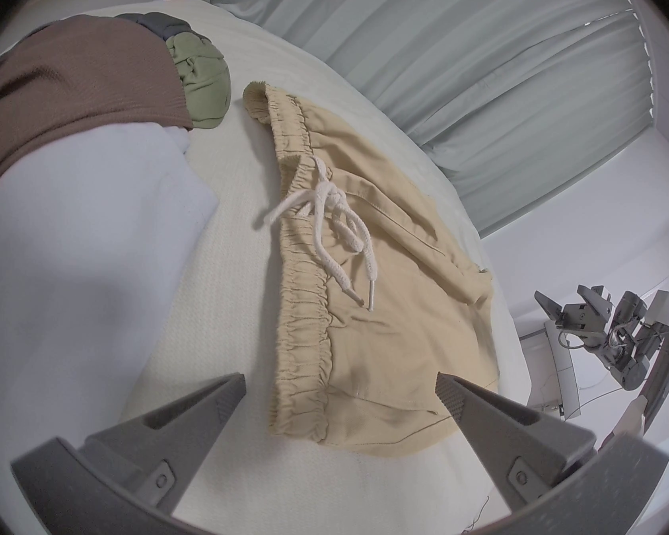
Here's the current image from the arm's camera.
i need the depth for the surface at [455, 328]
Answer: 23 centimeters
i need the depth for the surface at [308, 366]
Answer: 10 centimeters
i need the depth for the surface at [258, 353]
Answer: 10 centimeters
